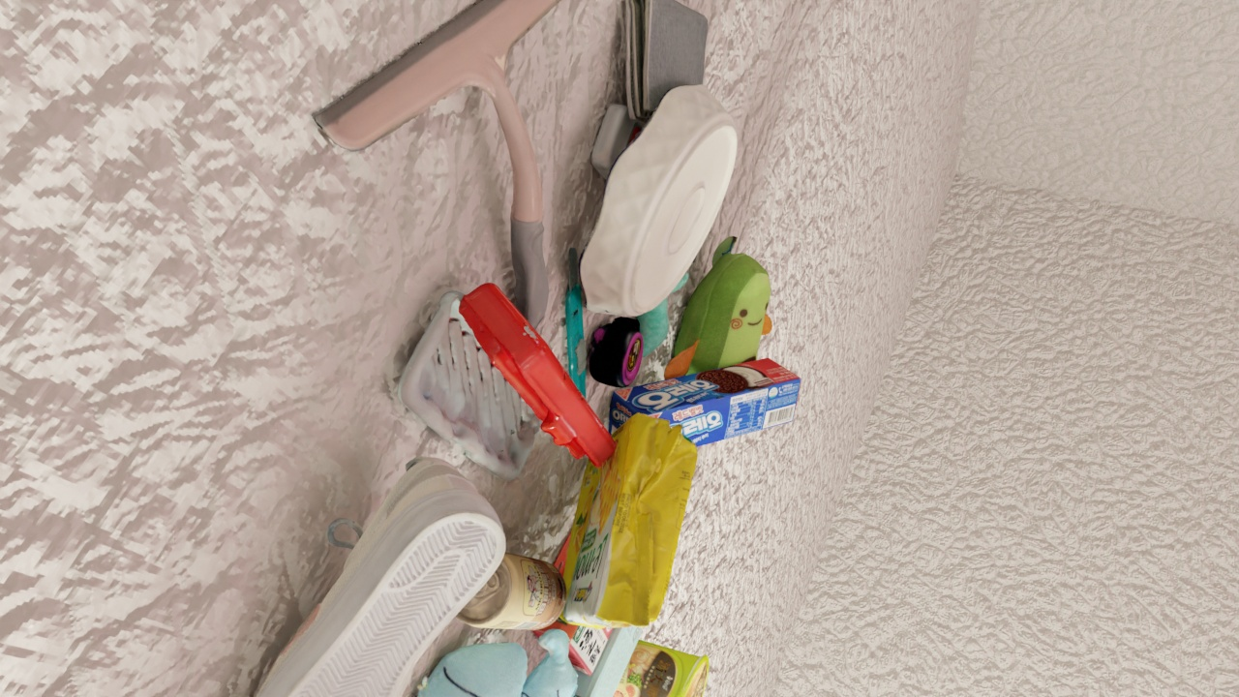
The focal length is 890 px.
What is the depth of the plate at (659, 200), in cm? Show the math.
Edges: (704, 85), (591, 312)
Real size ≈ 21.1 cm
Apparent size = sqrt((704 - 591)^2 + (312 - 85)^2) = 254 px
Distance = focal length * real size / apparent size = 890 * 21.1 / 254 = 73.9 cm
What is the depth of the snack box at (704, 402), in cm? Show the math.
Edges: (608, 428), (800, 387)
Real size ≈ 20.0 cm
Apparent size = sqrt((800 - 608)^2 + (428 - 387)^2) = 196 px
Distance = focal length * real size / apparent size = 890 * 20.0 / 196 = 90.8 cm
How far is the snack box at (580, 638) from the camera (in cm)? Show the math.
Edges: (568, 534), (588, 675)
Real size ≈ 14.2 cm
Apparent size = sqrt((588 - 568)^2 + (675 - 534)^2) = 142 px
Distance = focal length * real size / apparent size = 890 * 14.2 / 142 = 89.0 cm
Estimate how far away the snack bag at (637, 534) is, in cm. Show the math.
Edges: (649, 416), (599, 627)
Real size ≈ 18.2 cm
Apparent size = sqrt((649 - 599)^2 + (627 - 416)^2) = 217 px
Distance = focal length * real size / apparent size = 890 * 18.2 / 217 = 74.6 cm
